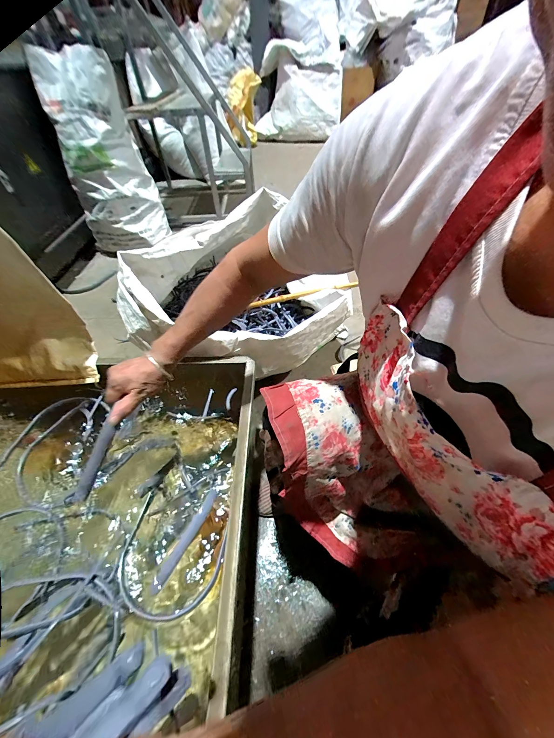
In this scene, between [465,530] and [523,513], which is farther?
[465,530]

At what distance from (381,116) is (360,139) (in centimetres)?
1.6

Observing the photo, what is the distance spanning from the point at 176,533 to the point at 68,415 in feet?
1.271

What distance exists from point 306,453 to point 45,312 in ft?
2.340

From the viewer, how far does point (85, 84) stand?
1134mm

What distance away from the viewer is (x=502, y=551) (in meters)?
0.186

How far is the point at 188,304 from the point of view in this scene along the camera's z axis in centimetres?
41.0

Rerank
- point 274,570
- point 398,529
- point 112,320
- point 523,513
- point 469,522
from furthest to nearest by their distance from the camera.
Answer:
point 112,320 → point 274,570 → point 398,529 → point 469,522 → point 523,513

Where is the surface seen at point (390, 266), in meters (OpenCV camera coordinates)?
(0.086, -0.078, 0.204)

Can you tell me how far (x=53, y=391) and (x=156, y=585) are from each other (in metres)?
0.512

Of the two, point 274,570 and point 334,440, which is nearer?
point 334,440

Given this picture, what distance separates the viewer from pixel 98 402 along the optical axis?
659mm

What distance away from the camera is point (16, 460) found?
22.63 inches

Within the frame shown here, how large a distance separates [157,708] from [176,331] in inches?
15.06

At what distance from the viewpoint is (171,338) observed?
415 mm

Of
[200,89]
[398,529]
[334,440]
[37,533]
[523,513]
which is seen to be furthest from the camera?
[200,89]

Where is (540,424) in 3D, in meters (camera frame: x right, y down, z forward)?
(0.140, 0.029, 0.143)

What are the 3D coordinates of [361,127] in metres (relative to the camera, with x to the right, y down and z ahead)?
(0.058, -0.167, 0.187)

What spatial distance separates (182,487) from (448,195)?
0.573m

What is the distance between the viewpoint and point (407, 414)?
7.48 inches

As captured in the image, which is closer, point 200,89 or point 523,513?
point 523,513

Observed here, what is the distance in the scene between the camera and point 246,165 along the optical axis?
1661 millimetres

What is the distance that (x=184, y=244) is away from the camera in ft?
2.337
